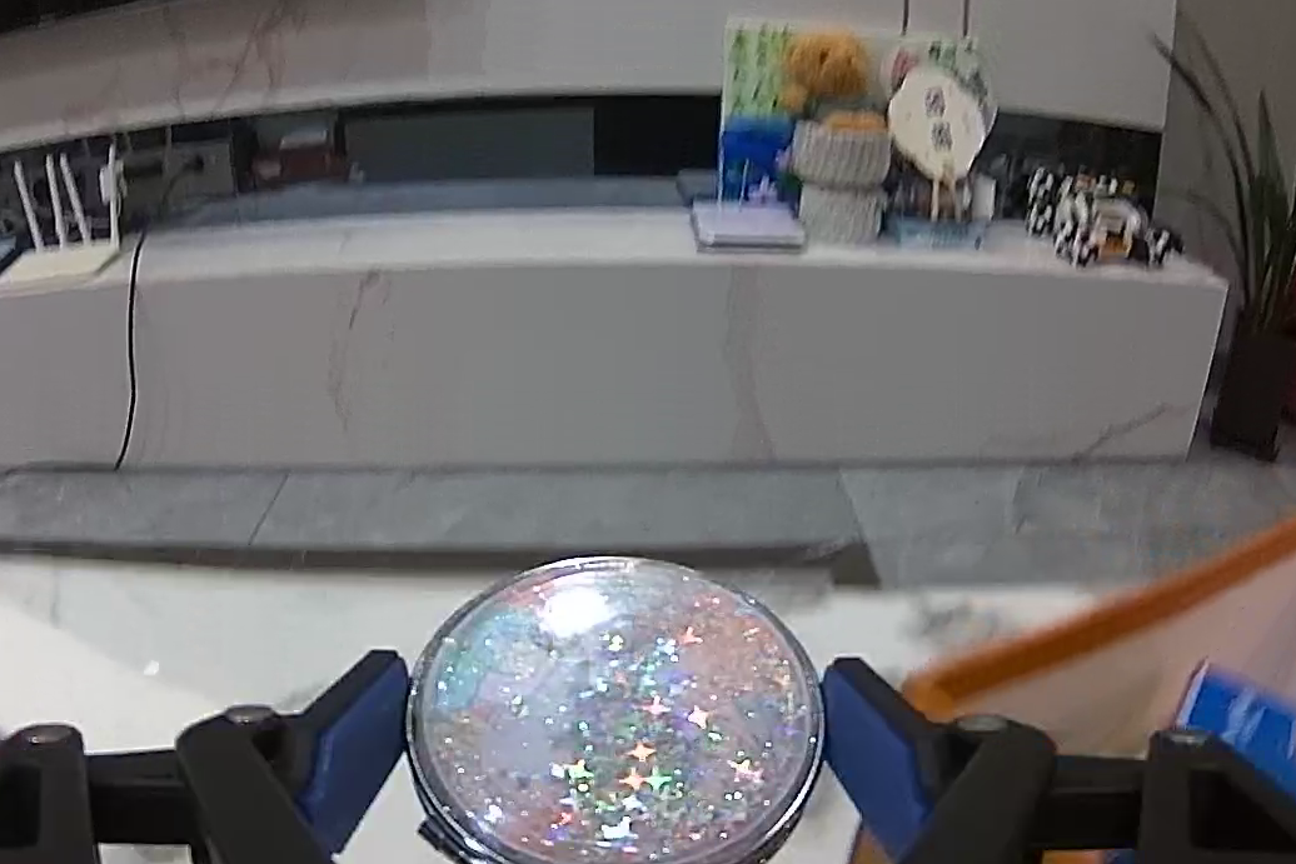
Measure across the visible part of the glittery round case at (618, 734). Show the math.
Physical size: about 5.3 cm
Edge pixels: (408, 734), (822, 734)
Size in the image = 822 - 408 = 414 px
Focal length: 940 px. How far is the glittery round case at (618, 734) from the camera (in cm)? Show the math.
Depth = focal length * physical size / size in the image = 940 * 5.3 / 414 = 12.0 cm
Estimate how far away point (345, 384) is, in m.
1.27
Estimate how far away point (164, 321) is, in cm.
121.4
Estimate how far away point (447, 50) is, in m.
1.30
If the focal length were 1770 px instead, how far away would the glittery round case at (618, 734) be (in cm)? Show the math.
Depth = focal length * physical size / size in the image = 1770 * 5.3 / 414 = 22.7 cm
